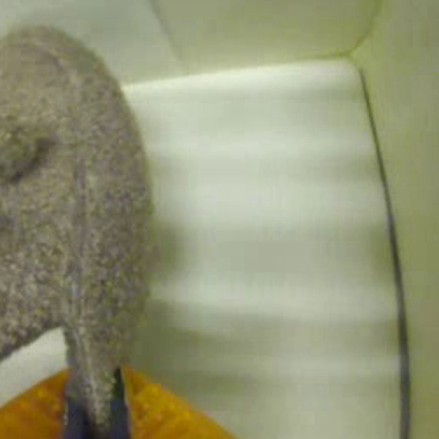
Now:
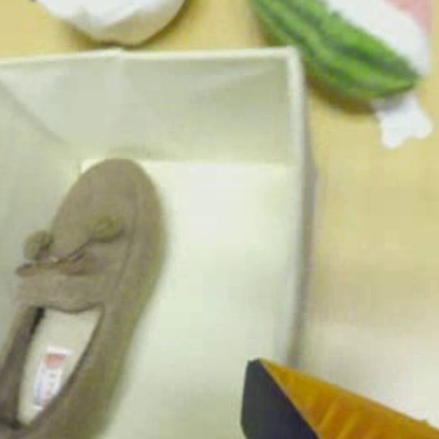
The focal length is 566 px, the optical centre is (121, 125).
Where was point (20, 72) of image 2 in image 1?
out of view
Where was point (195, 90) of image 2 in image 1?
out of view
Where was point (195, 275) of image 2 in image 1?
[248, 241]
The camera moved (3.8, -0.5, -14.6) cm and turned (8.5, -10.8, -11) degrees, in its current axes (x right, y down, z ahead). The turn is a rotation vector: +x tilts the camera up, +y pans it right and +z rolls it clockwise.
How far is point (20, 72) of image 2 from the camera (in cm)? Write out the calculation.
Same point in image 1: out of view, so can't triangulate
Estimated depth ≈ 33.2 cm
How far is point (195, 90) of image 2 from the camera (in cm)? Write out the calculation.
Same point in image 1: out of view, so can't triangulate
Estimated depth ≈ 31.5 cm
